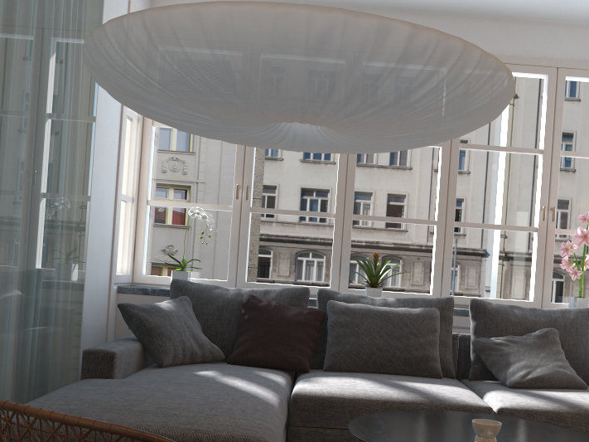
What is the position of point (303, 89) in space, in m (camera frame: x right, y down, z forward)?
(0.03, -0.37, 2.10)

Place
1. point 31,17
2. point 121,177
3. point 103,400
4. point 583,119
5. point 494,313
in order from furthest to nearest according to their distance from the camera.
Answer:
1. point 583,119
2. point 121,177
3. point 494,313
4. point 31,17
5. point 103,400

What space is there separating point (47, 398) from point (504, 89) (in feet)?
6.49

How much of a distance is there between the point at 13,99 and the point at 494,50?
10.5ft

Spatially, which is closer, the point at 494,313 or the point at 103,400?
the point at 103,400

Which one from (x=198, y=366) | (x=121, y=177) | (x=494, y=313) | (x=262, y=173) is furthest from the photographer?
(x=262, y=173)

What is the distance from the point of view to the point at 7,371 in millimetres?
3088

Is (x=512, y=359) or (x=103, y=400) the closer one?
(x=103, y=400)

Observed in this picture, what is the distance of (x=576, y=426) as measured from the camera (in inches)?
129

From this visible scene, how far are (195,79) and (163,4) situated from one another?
3.16 meters

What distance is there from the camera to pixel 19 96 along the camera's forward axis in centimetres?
310

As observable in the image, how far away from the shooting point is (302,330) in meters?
4.06

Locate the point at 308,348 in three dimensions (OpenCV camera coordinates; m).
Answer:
(0.08, 0.71, 4.02)

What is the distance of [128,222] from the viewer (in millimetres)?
19912

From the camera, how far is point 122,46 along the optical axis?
2.16 metres

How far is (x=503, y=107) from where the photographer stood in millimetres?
2490

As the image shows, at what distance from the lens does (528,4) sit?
15.5ft

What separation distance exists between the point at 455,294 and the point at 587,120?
1614 centimetres

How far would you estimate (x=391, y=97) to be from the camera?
214cm

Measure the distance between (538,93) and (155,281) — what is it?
2091 inches

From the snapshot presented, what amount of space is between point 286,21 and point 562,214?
53.7 m

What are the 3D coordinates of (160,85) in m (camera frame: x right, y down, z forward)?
(-0.40, -0.40, 2.25)

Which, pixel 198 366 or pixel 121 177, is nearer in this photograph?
pixel 198 366
